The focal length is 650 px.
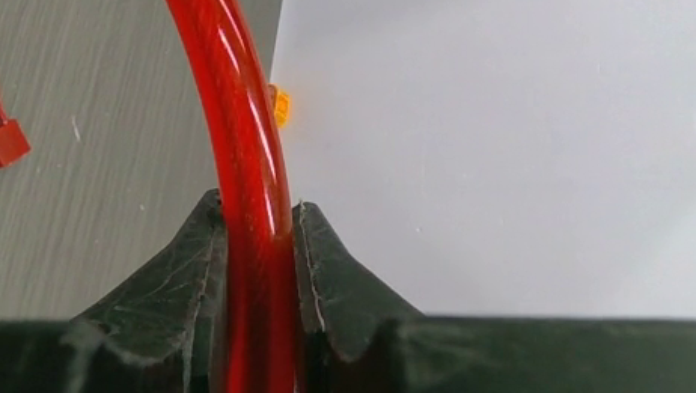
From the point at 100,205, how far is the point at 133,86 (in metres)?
0.138

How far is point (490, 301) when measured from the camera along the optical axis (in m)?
0.781

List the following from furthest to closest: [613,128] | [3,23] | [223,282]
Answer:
[613,128]
[3,23]
[223,282]

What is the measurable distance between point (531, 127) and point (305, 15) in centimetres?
40.3

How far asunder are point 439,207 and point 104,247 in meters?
0.410

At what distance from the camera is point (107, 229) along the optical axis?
64.5 centimetres

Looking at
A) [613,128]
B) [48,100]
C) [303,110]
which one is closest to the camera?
[48,100]

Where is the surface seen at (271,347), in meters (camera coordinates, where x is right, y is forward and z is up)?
(-0.013, 0.110, -0.025)

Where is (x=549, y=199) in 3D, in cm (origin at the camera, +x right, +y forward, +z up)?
(23.3, 79.5, -0.2)

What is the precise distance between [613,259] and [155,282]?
28.78 inches

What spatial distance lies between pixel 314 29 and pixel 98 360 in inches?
39.41

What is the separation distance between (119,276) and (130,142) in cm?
14.1

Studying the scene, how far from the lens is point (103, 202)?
2.094 feet

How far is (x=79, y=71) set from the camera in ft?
1.998

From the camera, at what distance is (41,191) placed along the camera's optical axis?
0.565m

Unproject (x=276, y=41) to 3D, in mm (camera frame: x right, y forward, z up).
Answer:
(-114, 1006, 245)

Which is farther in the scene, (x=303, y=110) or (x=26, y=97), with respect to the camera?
(x=303, y=110)

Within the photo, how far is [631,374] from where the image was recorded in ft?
0.118

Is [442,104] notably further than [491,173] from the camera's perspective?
Yes

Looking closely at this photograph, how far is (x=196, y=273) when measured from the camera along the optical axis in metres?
0.094

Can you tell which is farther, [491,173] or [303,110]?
[303,110]

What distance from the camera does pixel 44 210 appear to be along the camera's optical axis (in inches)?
22.34

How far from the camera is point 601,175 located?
2.565ft
